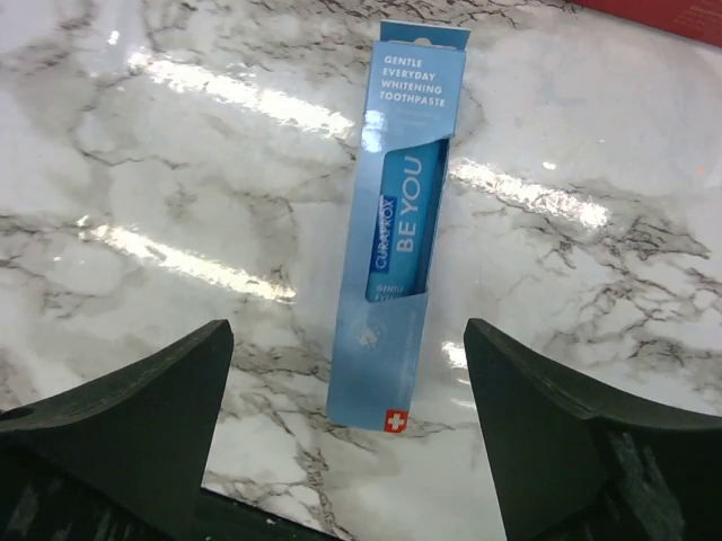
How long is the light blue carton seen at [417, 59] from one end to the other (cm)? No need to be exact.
17
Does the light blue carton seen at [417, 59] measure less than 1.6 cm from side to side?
no
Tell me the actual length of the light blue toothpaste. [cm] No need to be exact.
6
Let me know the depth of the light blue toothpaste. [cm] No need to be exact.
18
